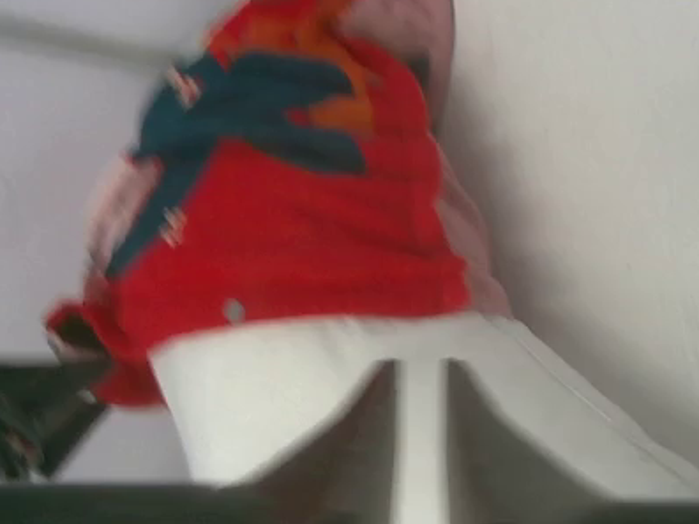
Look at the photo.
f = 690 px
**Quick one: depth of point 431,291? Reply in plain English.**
The distance from the camera to point 431,291 is 16.4 in.

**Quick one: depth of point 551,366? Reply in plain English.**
The distance from the camera to point 551,366 is 14.8 in.

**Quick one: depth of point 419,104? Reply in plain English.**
The distance from the camera to point 419,104 is 20.2 in.

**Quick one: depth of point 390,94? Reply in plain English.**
The distance from the camera to point 390,94 is 20.2 in.

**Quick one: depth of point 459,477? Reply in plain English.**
The distance from the camera to point 459,477 is 3.4 in.

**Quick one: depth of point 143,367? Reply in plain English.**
The distance from the camera to point 143,367 is 22.1 in.

